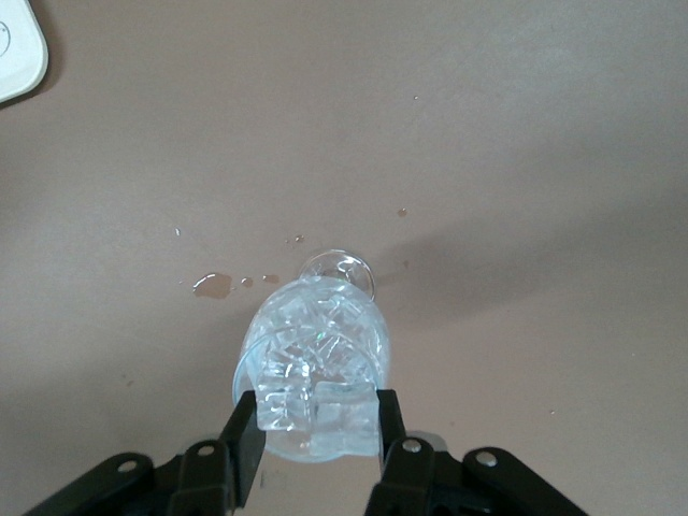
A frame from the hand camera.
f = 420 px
Query: In terms of depth, which comes first from the camera: the surface at 22,492 or the surface at 198,169?
Result: surface at 198,169
Query: Given 46cm, is the surface at 182,56 nearer the camera than that? Yes or no?
Result: Yes
Query: Tell me the distance from the viewpoint to the surface at 635,137. [centimetres]
Result: 33.4
Query: what is distance of the surface at 393,41 to the camera
[centimetres]
Result: 33.0
Query: I'd like the distance from the camera to the surface at 448,389. [centimetres]
Result: 37.6
Query: What depth would a depth sensor at the camera report for the surface at 284,148 in centimetres?
Result: 34.8
Query: What is the direct line distance between the surface at 284,148 and the surface at 635,137 in centimetres?
Result: 28.7
